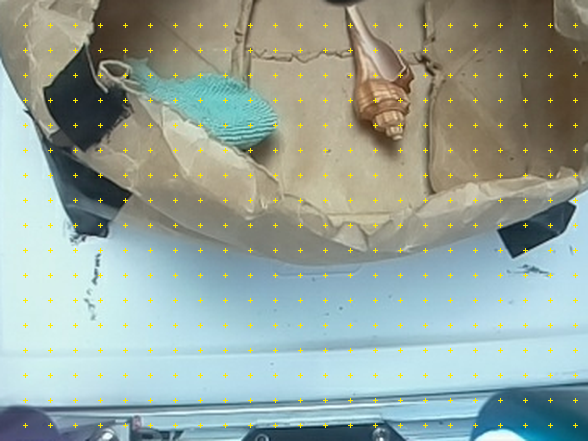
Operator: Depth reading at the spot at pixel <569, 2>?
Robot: 213 millimetres
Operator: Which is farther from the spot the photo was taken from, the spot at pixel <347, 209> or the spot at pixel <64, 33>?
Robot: the spot at pixel <347, 209>
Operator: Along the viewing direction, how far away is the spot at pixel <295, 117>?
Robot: 297 millimetres
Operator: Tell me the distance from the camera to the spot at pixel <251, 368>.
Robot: 277 millimetres
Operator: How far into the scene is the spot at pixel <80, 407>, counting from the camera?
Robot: 275 millimetres
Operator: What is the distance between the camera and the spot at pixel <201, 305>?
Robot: 282 millimetres
